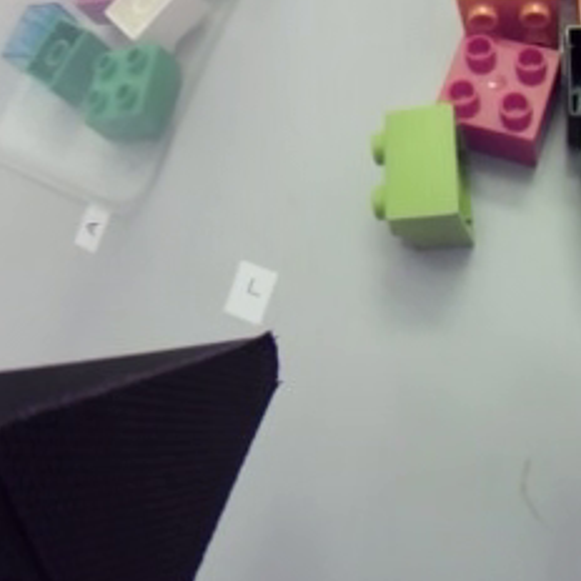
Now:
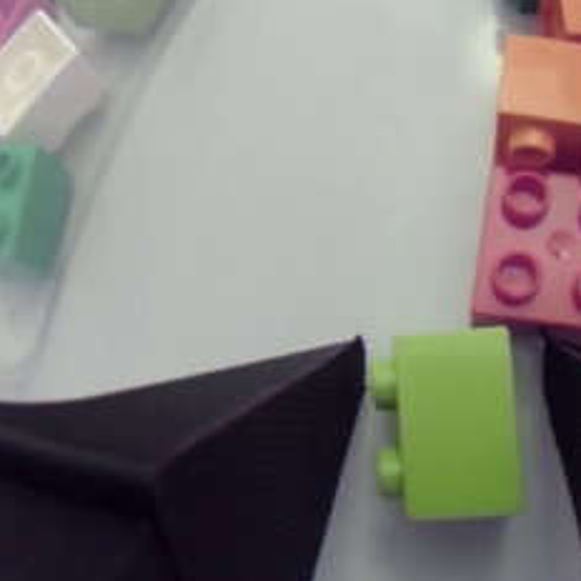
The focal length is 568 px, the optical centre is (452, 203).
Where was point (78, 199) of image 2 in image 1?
[188, 81]
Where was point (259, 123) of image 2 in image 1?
[315, 25]
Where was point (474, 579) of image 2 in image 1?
[447, 314]
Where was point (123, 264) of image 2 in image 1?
[220, 120]
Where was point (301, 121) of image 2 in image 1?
[343, 21]
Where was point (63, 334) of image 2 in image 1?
[173, 172]
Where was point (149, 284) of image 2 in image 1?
[237, 130]
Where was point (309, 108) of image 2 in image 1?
[349, 13]
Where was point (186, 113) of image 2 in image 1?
[265, 23]
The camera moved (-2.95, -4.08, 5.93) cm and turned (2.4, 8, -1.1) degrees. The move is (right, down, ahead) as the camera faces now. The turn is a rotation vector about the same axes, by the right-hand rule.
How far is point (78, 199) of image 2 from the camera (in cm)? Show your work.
Match in image 1: (188, 81)
Lens distortion: too large to triangulate
Depth by eye ≈ 12.9 cm
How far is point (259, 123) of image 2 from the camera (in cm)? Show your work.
Match in image 1: (315, 25)
Lens distortion: too large to triangulate
Depth by eye ≈ 14.2 cm
